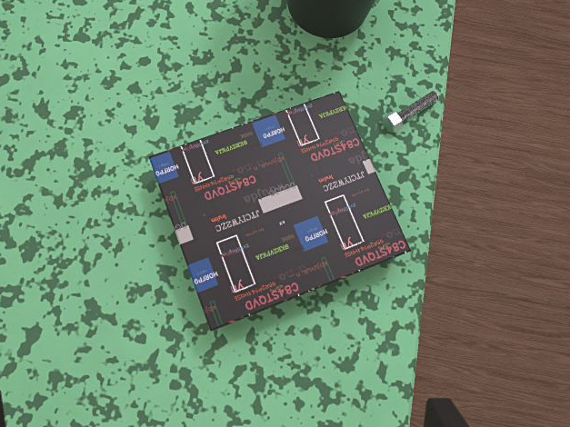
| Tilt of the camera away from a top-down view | 13° |
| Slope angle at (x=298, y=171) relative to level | 0° |
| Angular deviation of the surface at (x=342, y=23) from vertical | 6° |
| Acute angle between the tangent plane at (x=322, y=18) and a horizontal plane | 84° |
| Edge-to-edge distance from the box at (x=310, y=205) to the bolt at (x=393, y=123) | 24 millimeters |
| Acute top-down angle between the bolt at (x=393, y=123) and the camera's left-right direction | 34° |
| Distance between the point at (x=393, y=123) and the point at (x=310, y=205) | 69 millimeters |
